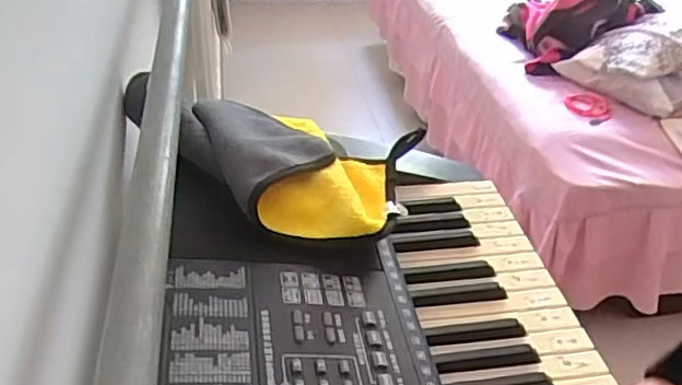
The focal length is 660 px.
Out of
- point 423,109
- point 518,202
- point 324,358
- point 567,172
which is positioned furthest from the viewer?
point 423,109

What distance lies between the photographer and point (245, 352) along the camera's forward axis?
1.353 feet

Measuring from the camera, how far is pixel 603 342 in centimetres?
151.5

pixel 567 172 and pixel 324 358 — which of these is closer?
pixel 324 358

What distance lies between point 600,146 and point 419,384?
1.13 meters

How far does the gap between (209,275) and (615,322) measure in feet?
4.32

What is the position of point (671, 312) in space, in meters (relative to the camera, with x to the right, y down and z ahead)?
(0.781, 0.283, 1.547)

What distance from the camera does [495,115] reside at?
1.59 meters

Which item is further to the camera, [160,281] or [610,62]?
[610,62]

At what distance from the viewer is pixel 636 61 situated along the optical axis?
148.3cm

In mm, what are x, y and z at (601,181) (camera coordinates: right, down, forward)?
(527, -23, 1325)

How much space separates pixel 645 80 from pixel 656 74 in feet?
0.08

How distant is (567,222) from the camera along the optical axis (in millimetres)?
1342

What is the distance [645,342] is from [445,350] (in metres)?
1.25

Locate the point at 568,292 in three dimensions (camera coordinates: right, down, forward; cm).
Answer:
(50.4, 22.1, 144.8)

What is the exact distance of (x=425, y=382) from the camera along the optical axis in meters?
0.43

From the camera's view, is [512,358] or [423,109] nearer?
[512,358]

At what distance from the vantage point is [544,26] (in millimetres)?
1700

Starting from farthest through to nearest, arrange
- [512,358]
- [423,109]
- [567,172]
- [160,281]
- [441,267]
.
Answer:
[423,109]
[567,172]
[441,267]
[512,358]
[160,281]

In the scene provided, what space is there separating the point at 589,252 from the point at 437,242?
90.7cm

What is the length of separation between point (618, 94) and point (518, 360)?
3.870ft

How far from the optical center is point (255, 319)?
438 mm

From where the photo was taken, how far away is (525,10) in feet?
6.17
